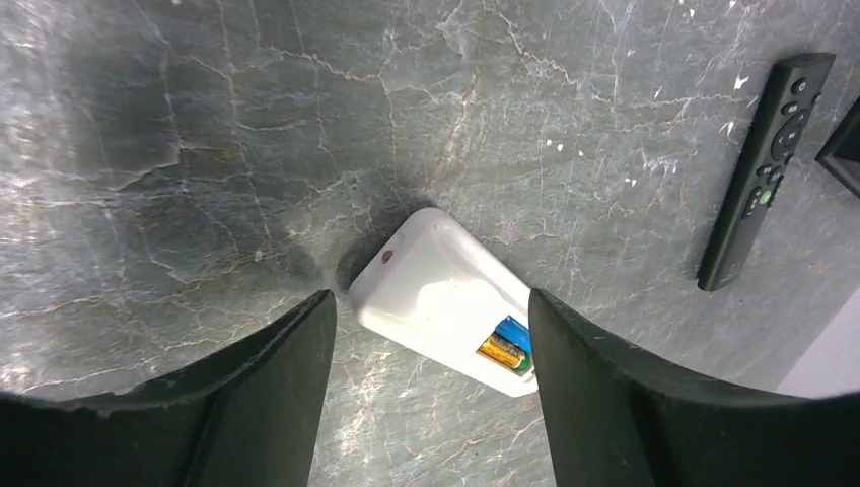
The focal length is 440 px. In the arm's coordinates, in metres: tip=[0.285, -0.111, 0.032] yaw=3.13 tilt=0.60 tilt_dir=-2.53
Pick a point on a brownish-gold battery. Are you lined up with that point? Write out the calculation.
Brownish-gold battery: pixel (497, 347)
Where the gripper would land if it went straight down: (425, 292)
Error right in the image ≈ 0.036 m
Error up in the image ≈ -0.046 m
Image right, in the arm's axes = (cos(yaw), sin(yaw)) = (cos(3.13), sin(3.13)) = (-1.000, 0.012)
Image up, in the arm's axes = (-sin(yaw), cos(yaw)) = (-0.012, -1.000)
Move = error right · image right + error up · image up = 0.036 · (-1.000, 0.012) + (-0.046) · (-0.012, -1.000) = (-0.035, 0.046) m
Goal = tip + move = (0.285, -0.111) + (-0.035, 0.046) = (0.250, -0.065) m
Length of the move = √((-0.035)² + 0.046²) = 0.058 m
Lined up (within 0.02 m)? 0.058 ≥ 0.02, so no
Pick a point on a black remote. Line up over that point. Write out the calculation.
Black remote: pixel (798, 73)
Where the gripper would land if it went straight down: (425, 292)
Error right in the image ≈ 0.216 m
Error up in the image ≈ 0.054 m
Image right, in the arm's axes = (cos(yaw), sin(yaw)) = (cos(3.13), sin(3.13)) = (-1.000, 0.012)
Image up, in the arm's axes = (-sin(yaw), cos(yaw)) = (-0.012, -1.000)
Move = error right · image right + error up · image up = 0.216 · (-1.000, 0.012) + 0.054 · (-0.012, -1.000) = (-0.217, -0.051) m
Goal = tip + move = (0.285, -0.111) + (-0.217, -0.051) = (0.068, -0.162) m
Length of the move = √((-0.217)² + (-0.051)²) = 0.223 m
Lined up before moving (within 0.02 m)? 0.223 ≥ 0.02, so no
